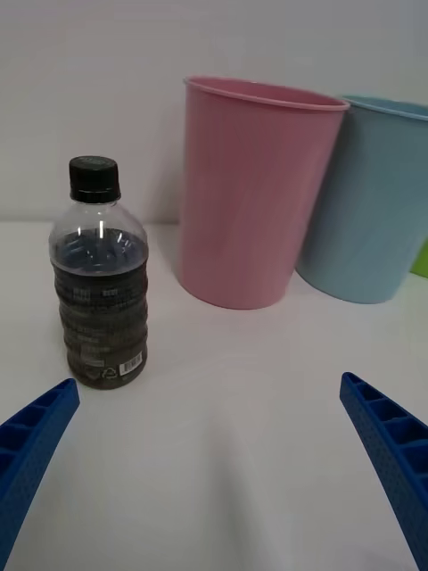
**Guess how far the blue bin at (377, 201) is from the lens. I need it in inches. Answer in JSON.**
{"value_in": 15.4}

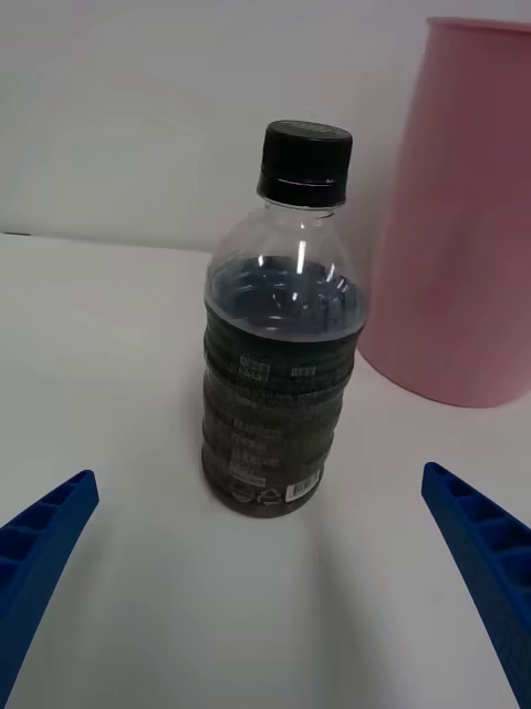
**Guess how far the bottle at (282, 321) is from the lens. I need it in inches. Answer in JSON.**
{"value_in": 6.2}

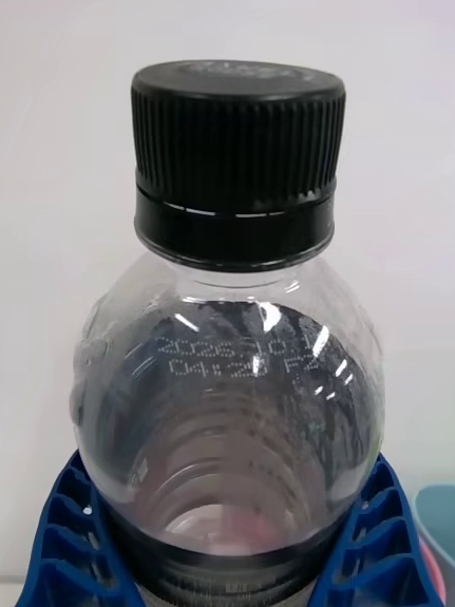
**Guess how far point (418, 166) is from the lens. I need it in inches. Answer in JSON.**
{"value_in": 16.0}

